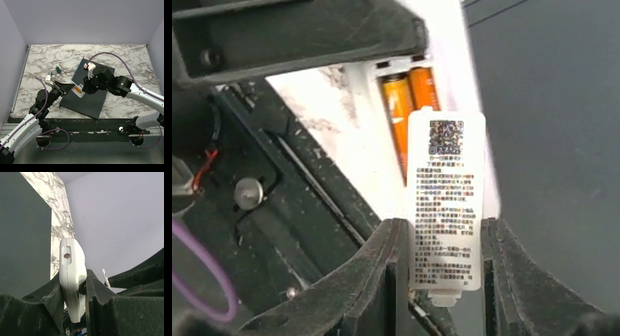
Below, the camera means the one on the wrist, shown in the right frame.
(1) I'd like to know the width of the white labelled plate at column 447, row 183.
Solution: Side to side, the width of the white labelled plate at column 447, row 183 is about 2.3 cm.
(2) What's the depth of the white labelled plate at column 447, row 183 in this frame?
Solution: The z-distance from the camera to the white labelled plate at column 447, row 183 is 14.6 cm.
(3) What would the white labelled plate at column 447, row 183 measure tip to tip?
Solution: At full length, the white labelled plate at column 447, row 183 measures close to 6.2 cm.
